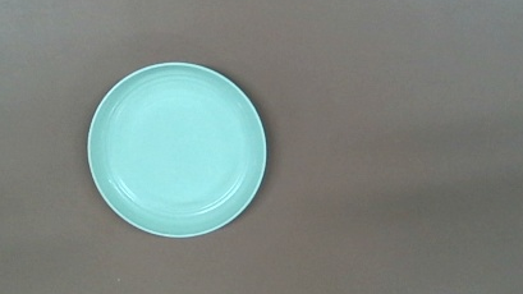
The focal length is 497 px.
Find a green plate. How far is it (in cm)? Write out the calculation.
Pixel: (177, 150)
Opposite edges: (87, 150), (268, 150)
Apparent size = 268 − 87 = 181 px
True size ≈ 20.2 cm
Distance = focal length × true size / apparent size = 497 × 20.2 / 181 = 55.5 cm
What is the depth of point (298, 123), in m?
0.567
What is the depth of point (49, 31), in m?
0.555
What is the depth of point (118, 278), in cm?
60.9
